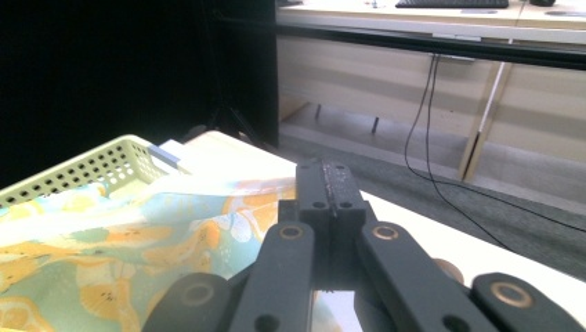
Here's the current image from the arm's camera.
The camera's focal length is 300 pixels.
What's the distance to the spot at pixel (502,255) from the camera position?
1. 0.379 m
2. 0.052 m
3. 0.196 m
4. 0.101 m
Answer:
1
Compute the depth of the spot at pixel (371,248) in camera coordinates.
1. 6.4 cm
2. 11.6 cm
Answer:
1
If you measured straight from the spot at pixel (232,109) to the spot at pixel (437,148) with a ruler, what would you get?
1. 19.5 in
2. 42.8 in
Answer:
2
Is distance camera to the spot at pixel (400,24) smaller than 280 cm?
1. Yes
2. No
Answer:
1
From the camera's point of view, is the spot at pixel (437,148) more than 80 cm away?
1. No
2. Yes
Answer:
2
